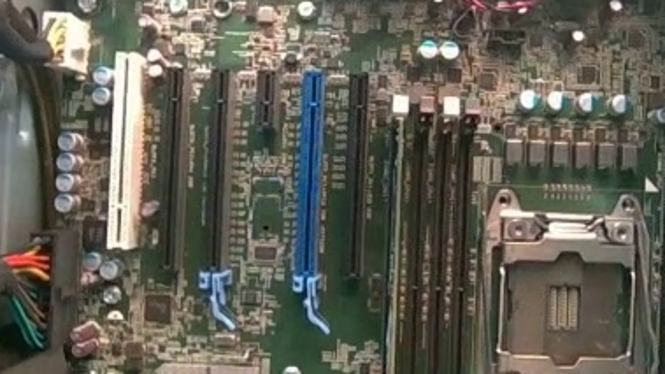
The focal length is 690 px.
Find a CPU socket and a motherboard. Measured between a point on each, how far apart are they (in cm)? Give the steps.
CPU socket: at (565, 327), depth: about 31.0 cm
Motherboard: at (362, 206), depth: about 30.9 cm
Offset across the image: about 10.7 cm
Depth offset = 31.0 - 30.9 = 0.1 cm
Straight-line distance = sqrt(offset across the image^2 + depth offset^2) = sqrt(10.7^2 + 0.1^2) = 10.7 cm
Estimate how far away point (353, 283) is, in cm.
31.3
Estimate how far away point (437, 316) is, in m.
0.310
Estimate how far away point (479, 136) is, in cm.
31.5
